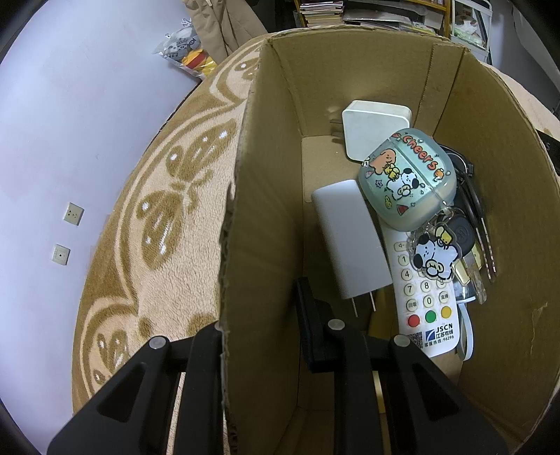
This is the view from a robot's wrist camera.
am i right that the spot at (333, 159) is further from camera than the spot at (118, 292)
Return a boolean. False
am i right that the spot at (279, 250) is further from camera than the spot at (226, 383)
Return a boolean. True
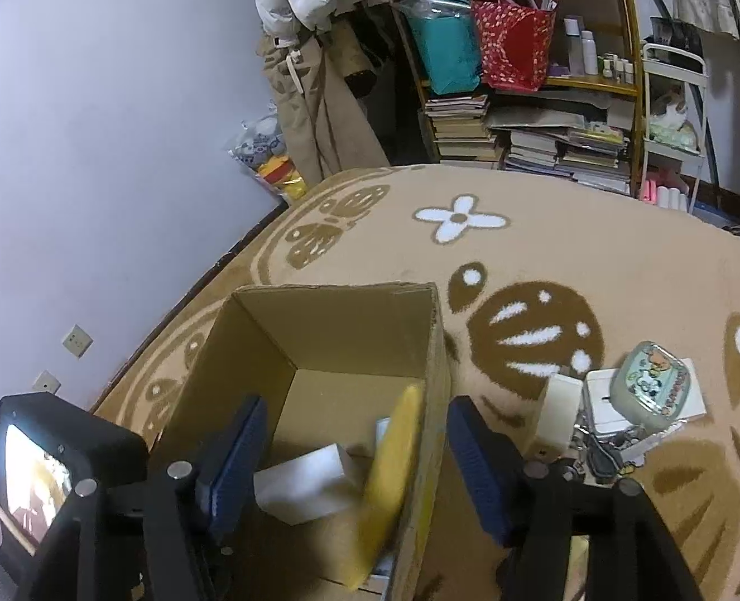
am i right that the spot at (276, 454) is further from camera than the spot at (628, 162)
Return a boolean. False
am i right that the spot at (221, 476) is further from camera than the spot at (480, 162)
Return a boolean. False
